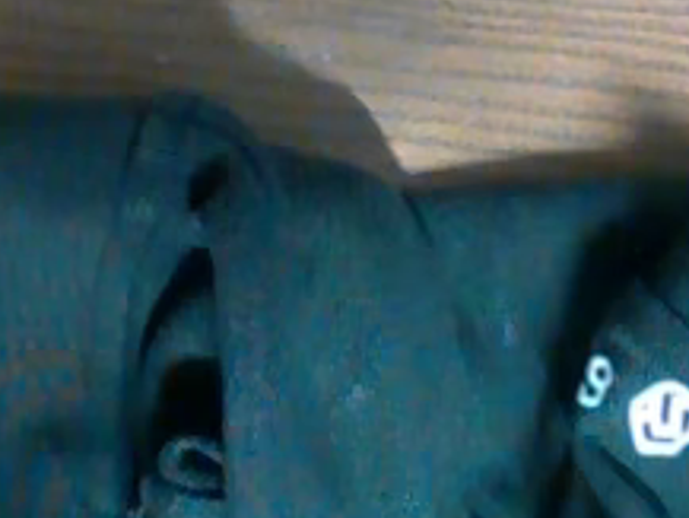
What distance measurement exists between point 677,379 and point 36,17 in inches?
5.17

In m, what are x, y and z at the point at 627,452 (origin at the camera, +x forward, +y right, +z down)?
(0.193, 0.051, 0.036)

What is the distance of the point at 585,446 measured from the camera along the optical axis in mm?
197

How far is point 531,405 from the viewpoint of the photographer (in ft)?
0.660

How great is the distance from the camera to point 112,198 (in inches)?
6.59

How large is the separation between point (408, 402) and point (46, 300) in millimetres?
66

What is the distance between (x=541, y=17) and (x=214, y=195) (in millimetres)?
79

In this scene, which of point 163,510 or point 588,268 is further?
point 588,268

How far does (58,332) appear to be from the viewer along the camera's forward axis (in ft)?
0.557

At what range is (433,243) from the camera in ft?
0.639

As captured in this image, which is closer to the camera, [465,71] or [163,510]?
[163,510]

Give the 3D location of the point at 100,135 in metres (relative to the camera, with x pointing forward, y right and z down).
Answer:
(0.169, -0.041, -0.020)

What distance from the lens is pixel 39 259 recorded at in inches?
6.56

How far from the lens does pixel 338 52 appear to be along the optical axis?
198 millimetres

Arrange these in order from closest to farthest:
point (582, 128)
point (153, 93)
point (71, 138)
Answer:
point (71, 138) → point (153, 93) → point (582, 128)

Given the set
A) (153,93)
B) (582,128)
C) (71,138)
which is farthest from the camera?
(582,128)

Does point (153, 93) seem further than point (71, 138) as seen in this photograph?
Yes

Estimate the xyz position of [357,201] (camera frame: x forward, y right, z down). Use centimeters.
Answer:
(17.9, 0.2, -1.0)

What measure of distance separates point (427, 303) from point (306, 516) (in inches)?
1.73

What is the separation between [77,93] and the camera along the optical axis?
0.186m

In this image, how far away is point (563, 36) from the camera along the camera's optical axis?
0.210m

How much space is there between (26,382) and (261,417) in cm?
4.0

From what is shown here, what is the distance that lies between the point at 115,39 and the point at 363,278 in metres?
0.062
